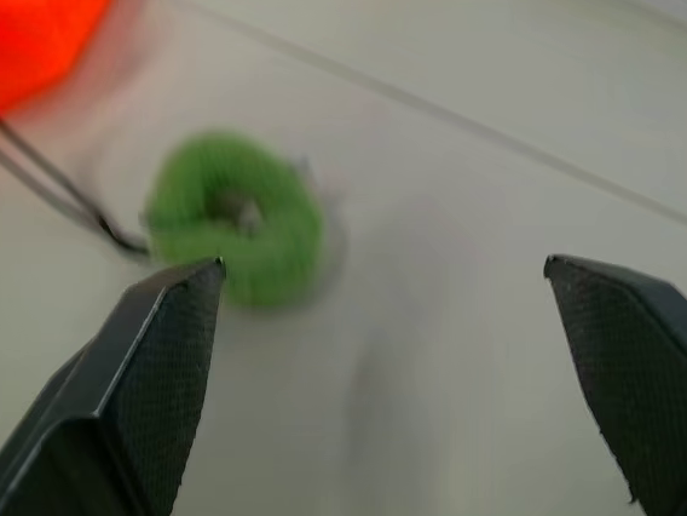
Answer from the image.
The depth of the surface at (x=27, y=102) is 8.6 in.
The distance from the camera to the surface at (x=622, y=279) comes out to 3.0 in.
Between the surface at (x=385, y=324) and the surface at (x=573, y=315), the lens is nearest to the surface at (x=573, y=315).
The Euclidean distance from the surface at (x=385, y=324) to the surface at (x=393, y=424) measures 1.3 in.
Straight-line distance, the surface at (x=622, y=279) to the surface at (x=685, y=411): 0.9 in.
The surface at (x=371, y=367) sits 6.0 in from the camera.
